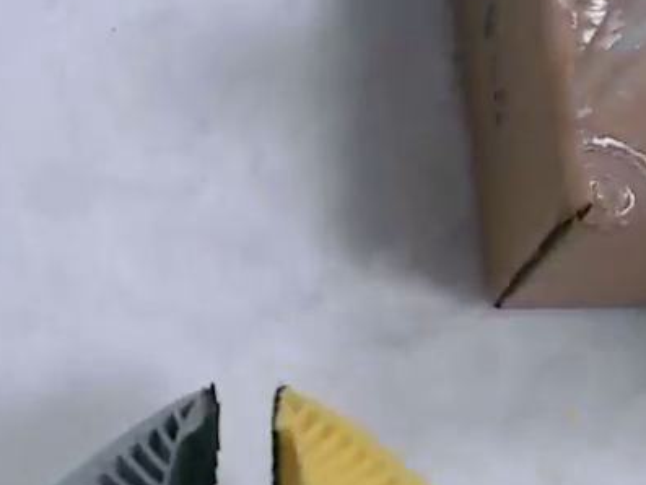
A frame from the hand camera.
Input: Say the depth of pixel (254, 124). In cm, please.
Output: Somewhere near 18.0 cm.
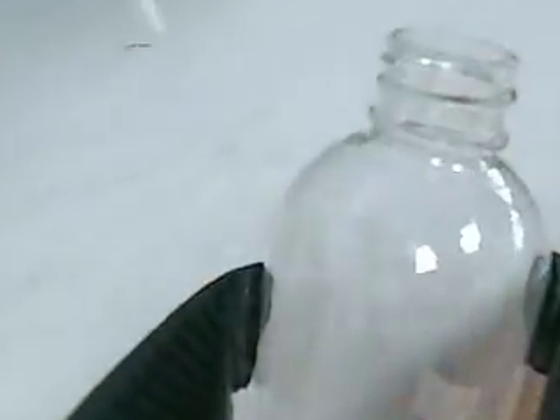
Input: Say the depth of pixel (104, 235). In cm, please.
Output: Somewhere near 30.6 cm.
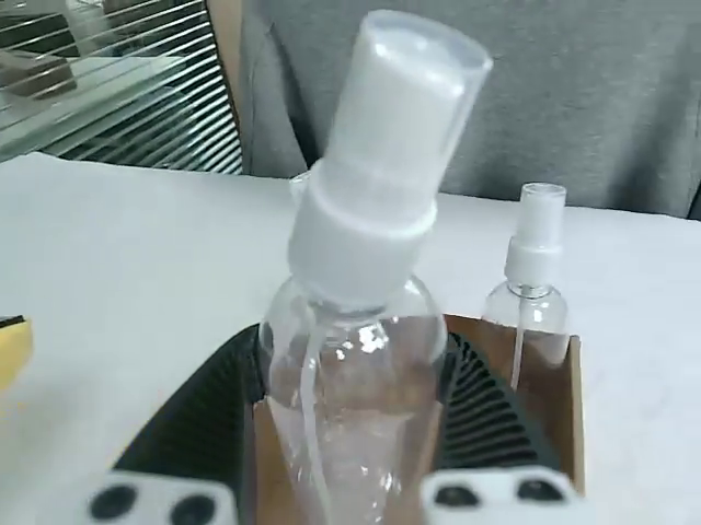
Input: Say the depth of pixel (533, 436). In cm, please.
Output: Somewhere near 8.8 cm.
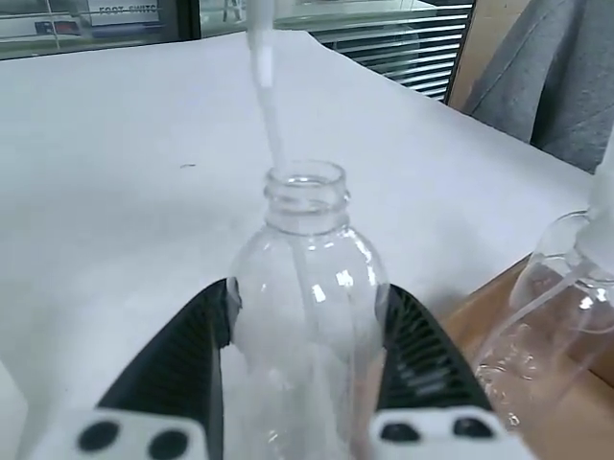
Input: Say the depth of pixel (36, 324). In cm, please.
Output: Somewhere near 24.0 cm.
